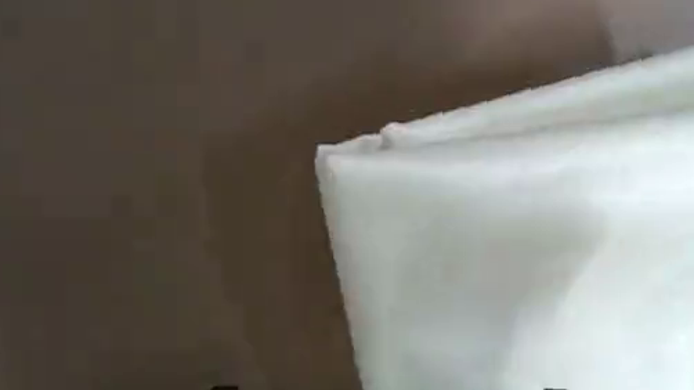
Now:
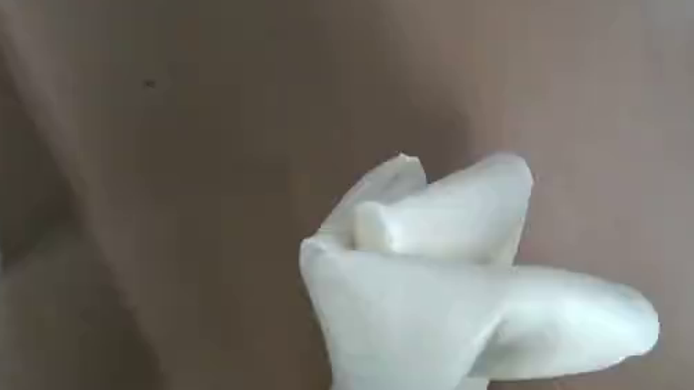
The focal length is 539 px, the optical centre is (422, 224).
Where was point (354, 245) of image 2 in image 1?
moved
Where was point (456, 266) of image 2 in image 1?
moved
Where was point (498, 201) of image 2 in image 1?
moved
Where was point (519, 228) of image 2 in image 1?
moved
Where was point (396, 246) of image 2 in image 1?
moved
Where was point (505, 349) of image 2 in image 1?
moved
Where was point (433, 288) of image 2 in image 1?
moved
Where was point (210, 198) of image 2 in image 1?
out of view
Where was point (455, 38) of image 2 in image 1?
out of view
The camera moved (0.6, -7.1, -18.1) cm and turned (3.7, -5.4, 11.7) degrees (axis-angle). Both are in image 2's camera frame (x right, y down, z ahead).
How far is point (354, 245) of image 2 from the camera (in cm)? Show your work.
In image 1: it moved, so can't triangulate
Estimated depth ≈ 13.8 cm
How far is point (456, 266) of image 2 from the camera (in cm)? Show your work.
In image 1: it moved, so can't triangulate
Estimated depth ≈ 14.2 cm
